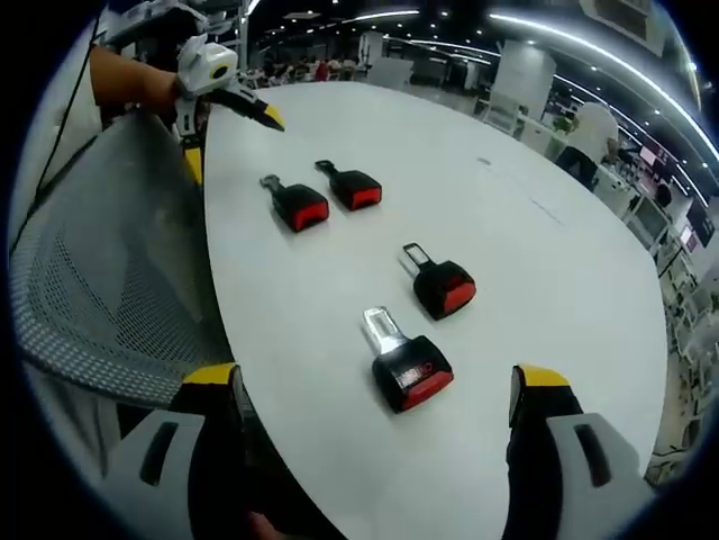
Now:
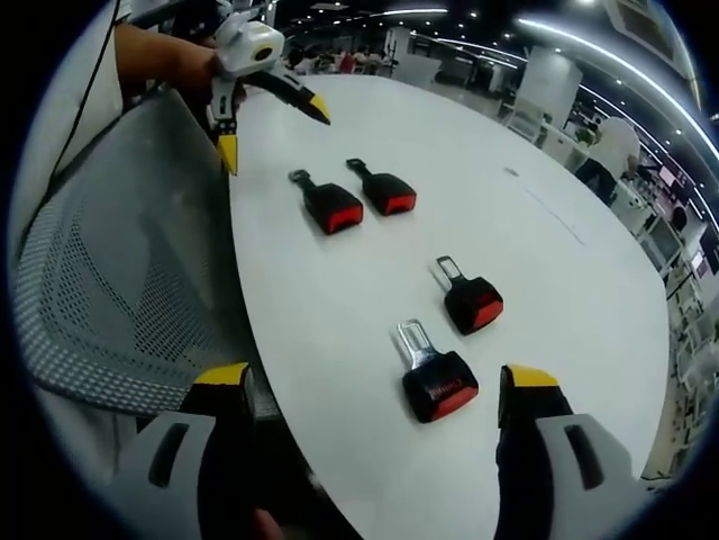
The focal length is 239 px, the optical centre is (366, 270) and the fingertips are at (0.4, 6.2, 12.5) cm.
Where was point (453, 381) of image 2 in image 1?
[423, 366]
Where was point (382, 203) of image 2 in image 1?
[348, 198]
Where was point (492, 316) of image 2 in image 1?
[465, 299]
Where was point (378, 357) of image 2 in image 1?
[347, 346]
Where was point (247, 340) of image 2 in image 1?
[220, 337]
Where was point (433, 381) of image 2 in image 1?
[401, 367]
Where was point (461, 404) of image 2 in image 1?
[435, 390]
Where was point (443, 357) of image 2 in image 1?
[411, 342]
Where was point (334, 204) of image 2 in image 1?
[300, 202]
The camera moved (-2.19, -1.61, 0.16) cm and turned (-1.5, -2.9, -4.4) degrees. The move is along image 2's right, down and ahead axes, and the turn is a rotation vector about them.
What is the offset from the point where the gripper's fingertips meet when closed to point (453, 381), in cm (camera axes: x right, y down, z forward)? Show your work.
Same point in image 1: (423, 366)
Lens distortion: too large to triangulate
Depth ≈ 16.0 cm
Right of the camera ≈ 6.7 cm
Down from the camera ≈ 8.5 cm
Offset = (right, down, depth) - fingertips = (6.7, 8.5, 16.0) - (0.4, 6.2, 12.5) = (6.3, 2.3, 3.5) cm
Between the fingers? no
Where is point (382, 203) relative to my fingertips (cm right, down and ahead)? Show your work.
Same point in image 1: (348, 198)
Lens distortion: too large to triangulate
Depth ≈ 30.1 cm
Right of the camera ≈ 2.1 cm
Down from the camera ≈ -8.8 cm
Offset = (right, down, depth) - fingertips = (2.1, -8.8, 30.1) - (0.4, 6.2, 12.5) = (1.7, -15.0, 17.6) cm
Between the fingers? no
